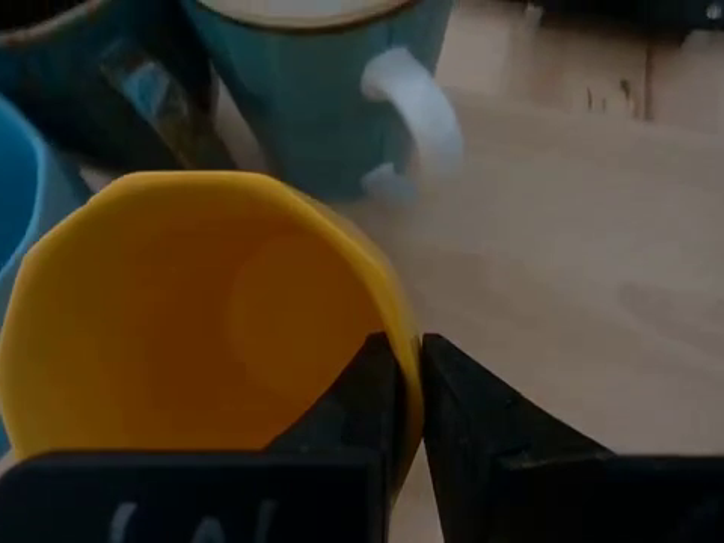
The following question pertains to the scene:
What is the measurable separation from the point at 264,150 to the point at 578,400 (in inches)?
6.85

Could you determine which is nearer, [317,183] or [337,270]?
[337,270]

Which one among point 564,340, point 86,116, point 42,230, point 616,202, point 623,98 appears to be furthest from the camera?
point 623,98

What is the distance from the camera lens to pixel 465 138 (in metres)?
0.251

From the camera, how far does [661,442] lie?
7.89 inches

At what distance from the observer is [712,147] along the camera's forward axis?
24.5 centimetres

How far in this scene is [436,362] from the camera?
8.8 cm

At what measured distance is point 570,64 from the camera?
0.314m

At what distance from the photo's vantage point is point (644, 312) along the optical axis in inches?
8.59

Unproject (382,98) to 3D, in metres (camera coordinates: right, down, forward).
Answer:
(0.006, -0.054, 0.152)

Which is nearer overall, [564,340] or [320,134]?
[320,134]

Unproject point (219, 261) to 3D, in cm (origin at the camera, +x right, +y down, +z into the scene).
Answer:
(-3.9, -0.3, 13.5)

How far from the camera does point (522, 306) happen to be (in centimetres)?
22.1

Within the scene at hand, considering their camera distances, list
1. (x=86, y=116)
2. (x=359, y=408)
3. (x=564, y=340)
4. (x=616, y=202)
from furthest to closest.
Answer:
(x=616, y=202) → (x=564, y=340) → (x=86, y=116) → (x=359, y=408)

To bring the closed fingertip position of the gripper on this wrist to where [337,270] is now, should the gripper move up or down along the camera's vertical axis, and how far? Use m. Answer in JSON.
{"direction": "up", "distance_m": 0.020}

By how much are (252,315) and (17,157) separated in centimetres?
9.5

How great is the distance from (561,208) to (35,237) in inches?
8.42

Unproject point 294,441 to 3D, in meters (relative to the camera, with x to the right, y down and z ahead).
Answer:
(-0.008, 0.021, 0.062)

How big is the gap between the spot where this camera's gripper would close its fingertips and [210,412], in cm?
6.3

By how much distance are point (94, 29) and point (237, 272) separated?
0.080m

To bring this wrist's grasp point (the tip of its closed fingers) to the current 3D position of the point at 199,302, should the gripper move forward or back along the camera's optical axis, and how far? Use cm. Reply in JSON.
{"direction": "forward", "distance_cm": 2.9}

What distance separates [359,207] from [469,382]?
0.554 feet

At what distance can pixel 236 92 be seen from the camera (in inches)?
6.86

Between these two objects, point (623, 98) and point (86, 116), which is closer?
point (86, 116)

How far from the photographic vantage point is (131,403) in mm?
123

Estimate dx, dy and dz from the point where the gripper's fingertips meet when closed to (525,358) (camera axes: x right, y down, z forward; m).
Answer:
(0.060, 0.018, 0.104)

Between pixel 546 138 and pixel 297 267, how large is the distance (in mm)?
171
